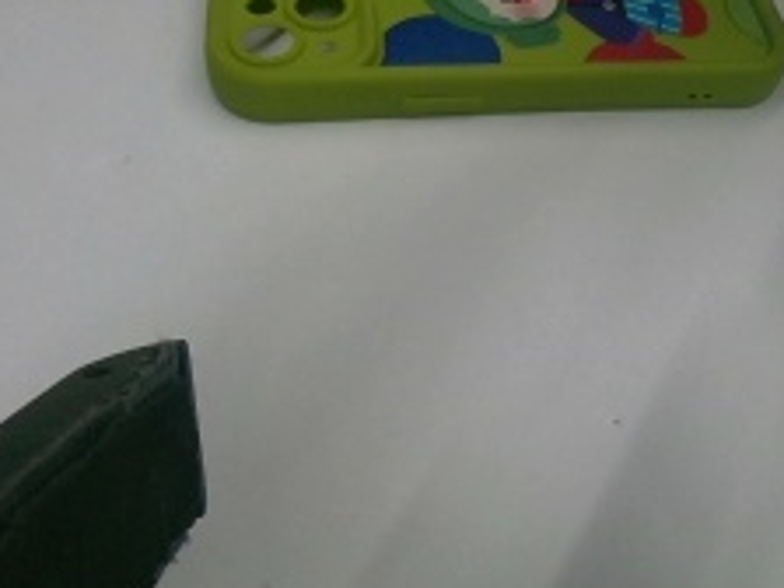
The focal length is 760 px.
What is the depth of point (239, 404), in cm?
14.7
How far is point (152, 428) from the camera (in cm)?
7.7
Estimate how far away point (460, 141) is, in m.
0.187
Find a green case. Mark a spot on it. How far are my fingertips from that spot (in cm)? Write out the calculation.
Where the fingertips would meet: at (568, 369), depth ≈ 11.4 cm
Green case: at (404, 8), depth ≈ 19.3 cm
Forward = object depth − fingertip depth = 19.3 − 11.4 = 7.9 cm
Right of the fingertips ≈ -3.5 cm
Down from the fingertips ≈ -8.7 cm
Distance = √(forward² + right² + down²) = √(7.9² + (-3.5)² + (-8.7)²) = 12.3 cm
